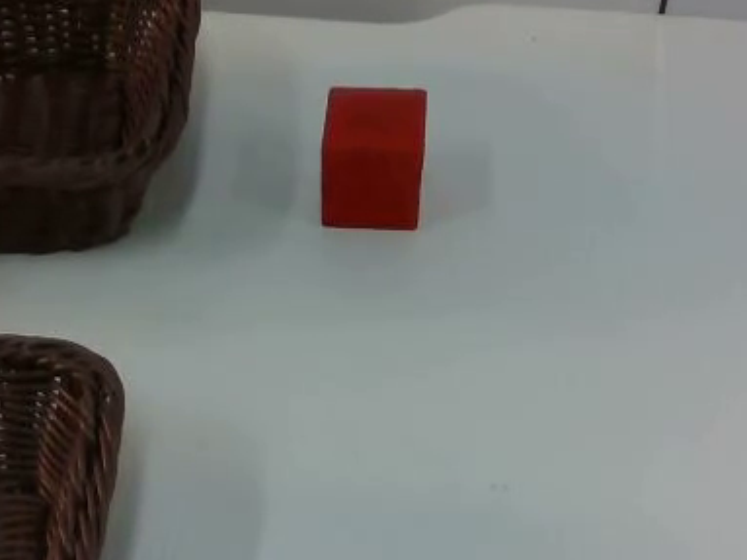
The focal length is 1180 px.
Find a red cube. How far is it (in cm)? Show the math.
Position in the image: (377, 125)
Opposite edges: (370, 227), (376, 90)
Size in pixels = sqrt((376 - 370)^2 + (227 - 90)^2) = 137 px
Real size ≈ 6.5 cm
Distance = focal length * real size / size in pixels = 1180 * 6.5 / 137 = 56.0 cm
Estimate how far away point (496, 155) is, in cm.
63.4
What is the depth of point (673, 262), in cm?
57.5
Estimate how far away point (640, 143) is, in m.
0.637
